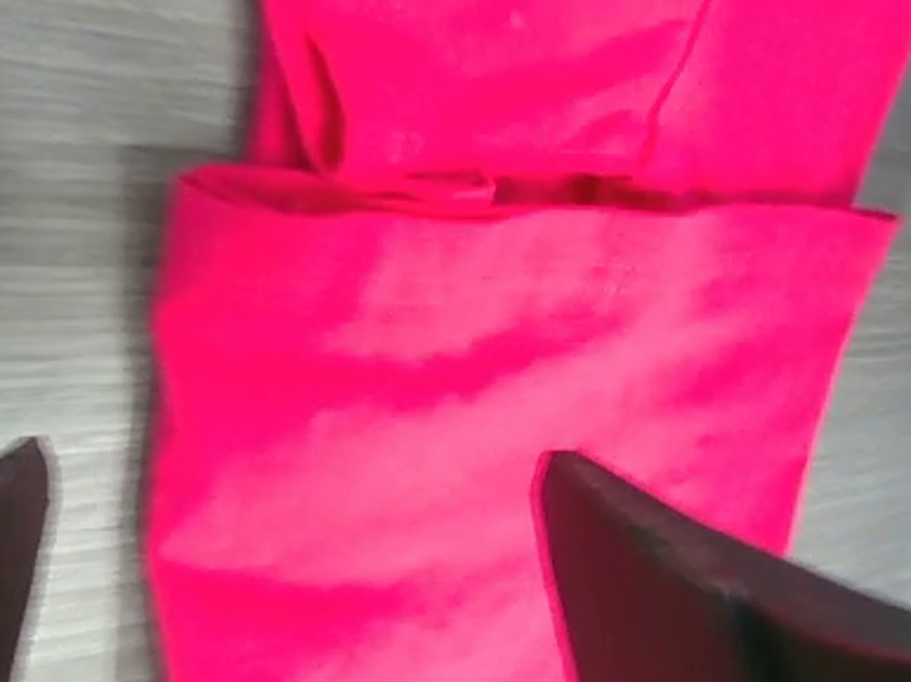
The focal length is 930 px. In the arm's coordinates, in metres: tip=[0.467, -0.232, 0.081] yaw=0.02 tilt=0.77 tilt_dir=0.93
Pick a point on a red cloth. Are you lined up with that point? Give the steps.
Red cloth: pixel (591, 22)
Spot straight below the gripper: (180, 375)
Error right in the image ≈ 0.106 m
Error up in the image ≈ 0.072 m
Image right, in the arm's axes = (cos(yaw), sin(yaw)) = (cos(0.02), sin(0.02)) = (1.000, 0.020)
Image up, in the arm's axes = (-sin(yaw), cos(yaw)) = (-0.020, 1.000)
Move = error right × image right + error up × image up = 0.106 × (1.000, 0.020) + 0.072 × (-0.020, 1.000) = (0.105, 0.074) m
Target = tip + move = (0.467, -0.232) + (0.105, 0.074) = (0.572, -0.158) m
Distance to move = √(0.105² + 0.074²) = 0.128 m
Lined up (within 0.02 m)? 0.128 ≥ 0.02, so no
